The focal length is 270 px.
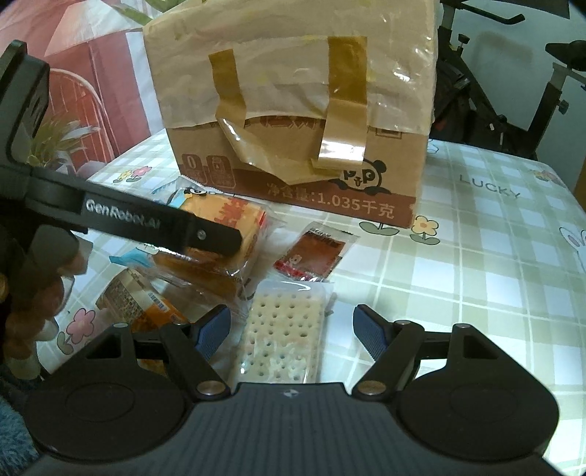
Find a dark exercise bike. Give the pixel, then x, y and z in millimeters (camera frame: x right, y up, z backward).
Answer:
[474, 89], at (783, 648, -832)

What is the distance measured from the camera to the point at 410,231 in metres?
0.233

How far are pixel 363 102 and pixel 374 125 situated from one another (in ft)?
0.065

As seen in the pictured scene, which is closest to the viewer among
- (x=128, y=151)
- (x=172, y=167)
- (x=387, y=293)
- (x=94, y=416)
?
(x=94, y=416)

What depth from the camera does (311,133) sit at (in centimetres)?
21.3

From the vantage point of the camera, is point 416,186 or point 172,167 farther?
point 172,167

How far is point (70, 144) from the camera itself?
1.433ft

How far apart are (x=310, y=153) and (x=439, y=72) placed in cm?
120.3

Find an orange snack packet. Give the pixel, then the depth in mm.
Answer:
[147,304], 162 mm

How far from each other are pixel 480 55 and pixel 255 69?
1443 millimetres

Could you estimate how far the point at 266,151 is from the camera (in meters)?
0.192

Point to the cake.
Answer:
(227, 223)

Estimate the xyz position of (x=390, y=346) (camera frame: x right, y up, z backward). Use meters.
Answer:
(0.030, -0.032, -0.075)

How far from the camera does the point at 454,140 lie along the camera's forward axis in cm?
107.4

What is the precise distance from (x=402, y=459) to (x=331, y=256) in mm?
190

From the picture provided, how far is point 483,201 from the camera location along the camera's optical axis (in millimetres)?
254

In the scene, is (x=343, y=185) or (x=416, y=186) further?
(x=343, y=185)

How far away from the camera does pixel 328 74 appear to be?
0.563 ft

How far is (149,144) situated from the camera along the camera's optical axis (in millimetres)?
543

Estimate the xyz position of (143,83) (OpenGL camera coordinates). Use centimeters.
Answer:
(-38.4, 41.3, -54.6)
